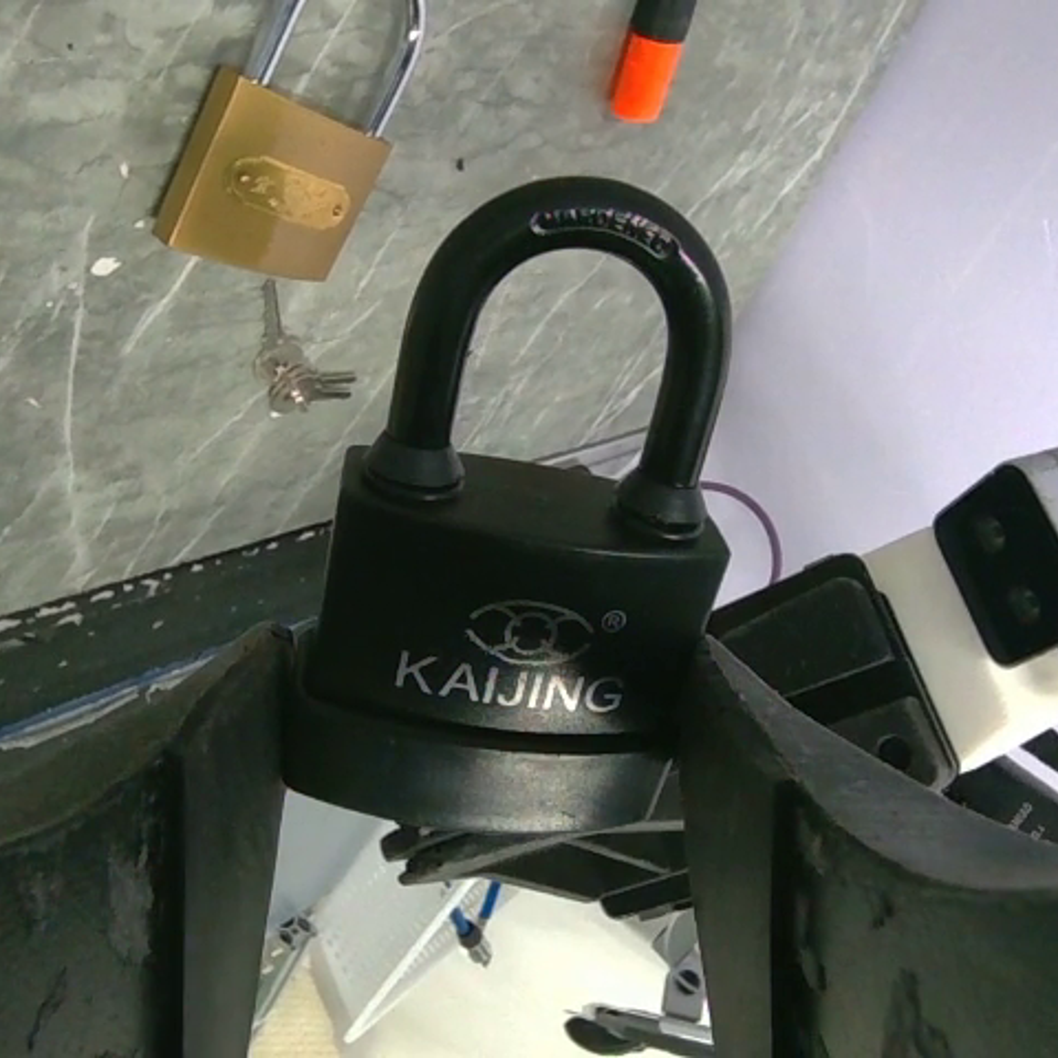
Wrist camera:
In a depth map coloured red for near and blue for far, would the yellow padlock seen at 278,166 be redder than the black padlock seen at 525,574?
no

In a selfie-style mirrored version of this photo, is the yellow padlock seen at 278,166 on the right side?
yes

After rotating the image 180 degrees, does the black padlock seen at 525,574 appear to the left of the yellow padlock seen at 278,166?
yes

